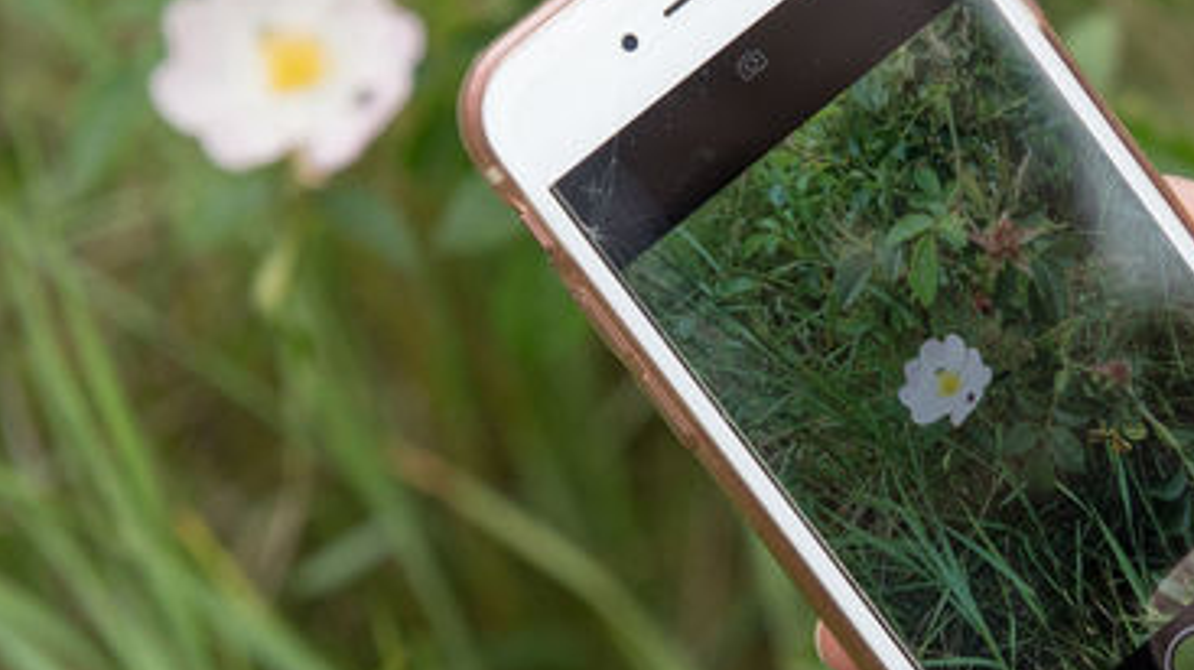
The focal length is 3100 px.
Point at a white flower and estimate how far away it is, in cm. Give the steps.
Position in the image: (284, 56)
Edge pixels: (148, 89), (421, 24)
Apparent size = √((421 − 148)² + (89 − 24)²) = 281 px
Actual size ≈ 4.3 cm
Depth = focal length × actual size / apparent size = 3100 × 4.3 / 281 = 47.4 cm
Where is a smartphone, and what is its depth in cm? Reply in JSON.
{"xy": [941, 346], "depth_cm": 41.5}
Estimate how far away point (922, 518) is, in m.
0.415
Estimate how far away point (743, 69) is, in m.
0.408
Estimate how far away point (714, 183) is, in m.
0.408
